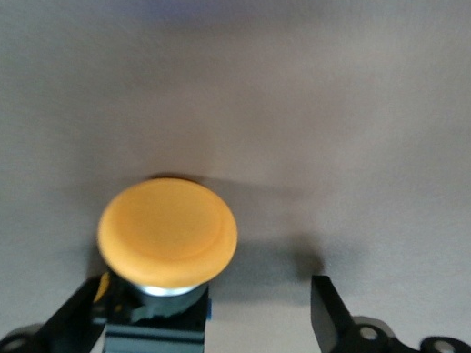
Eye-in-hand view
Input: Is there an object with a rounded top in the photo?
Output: Yes, there is.
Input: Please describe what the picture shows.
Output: The picture shows a round, yellow-orange button-like object on a dark base near black gripper parts, against a plain greyish surface.
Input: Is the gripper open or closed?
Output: It is open.
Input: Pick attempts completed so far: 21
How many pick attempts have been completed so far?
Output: 21 pick attempts.
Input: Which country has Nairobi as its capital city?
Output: Nairobi is the capital city of Kenya.
Input: what in-plane offset gets the end effector aligned with the yellow button at (167, 233) in the wrist cam view
Reply in plain English.
Output: Translate 0.7 cm to the left and 4.5 cm up.
